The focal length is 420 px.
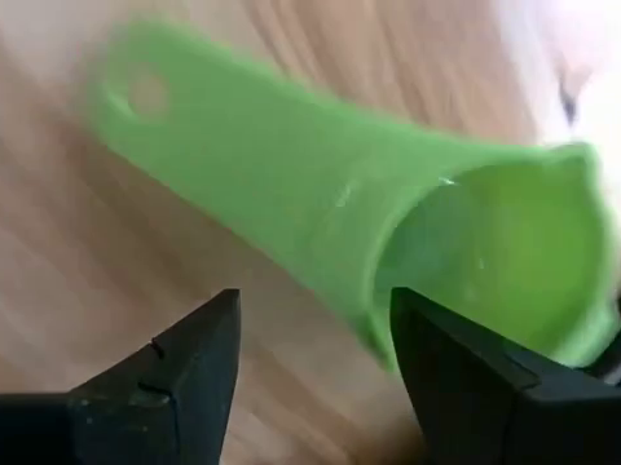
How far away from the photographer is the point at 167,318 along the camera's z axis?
0.12 meters

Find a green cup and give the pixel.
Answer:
(378, 233)

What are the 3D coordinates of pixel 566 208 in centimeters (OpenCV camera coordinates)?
(7.2, -0.7, 12.4)

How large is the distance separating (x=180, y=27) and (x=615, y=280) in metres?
0.19

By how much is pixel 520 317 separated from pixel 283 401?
0.265 feet

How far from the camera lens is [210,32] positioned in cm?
9.9

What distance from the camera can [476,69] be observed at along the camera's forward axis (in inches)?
5.10

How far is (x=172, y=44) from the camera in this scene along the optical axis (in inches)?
3.78

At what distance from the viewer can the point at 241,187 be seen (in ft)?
0.35

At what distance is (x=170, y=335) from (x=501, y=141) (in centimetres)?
12.0

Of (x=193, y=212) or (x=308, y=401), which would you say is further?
(x=308, y=401)

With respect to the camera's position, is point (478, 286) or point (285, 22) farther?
point (478, 286)

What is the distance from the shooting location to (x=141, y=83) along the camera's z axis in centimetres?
9.6

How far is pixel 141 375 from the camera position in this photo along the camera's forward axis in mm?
61

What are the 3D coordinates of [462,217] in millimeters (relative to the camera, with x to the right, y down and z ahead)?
(46, -5, 133)

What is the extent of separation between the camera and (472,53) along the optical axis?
12.8 centimetres

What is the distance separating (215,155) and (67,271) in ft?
0.15

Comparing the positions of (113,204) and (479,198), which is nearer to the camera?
(113,204)
